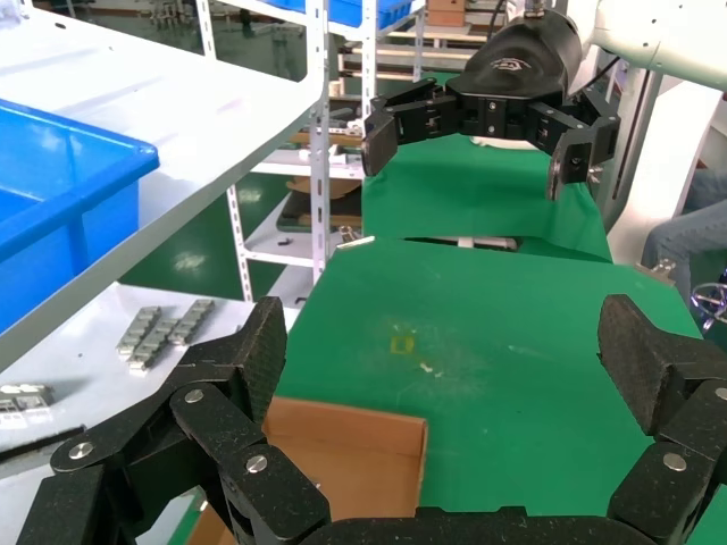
The depth of the surface at (533, 309) is 75.6 cm.
Comparing the surface at (210, 75) and the surface at (0, 260), the smaller distance from the camera belongs to the surface at (0, 260).
In this image, the depth of the surface at (386, 214) is roughly 146.9 cm.
Along the camera's viewing axis, the surface at (550, 248) is 138.6 cm out.
Looking through the camera, the surface at (94, 266) is about 34.1 cm away.
From where the picture was taken, the surface at (53, 403) is about 76.8 cm away.
Measured in 3D, the distance from the surface at (210, 75) to the surface at (53, 403) is 53.6 cm.
The segment joining the surface at (94, 266) and the surface at (0, 260) has a length of 7.4 cm.
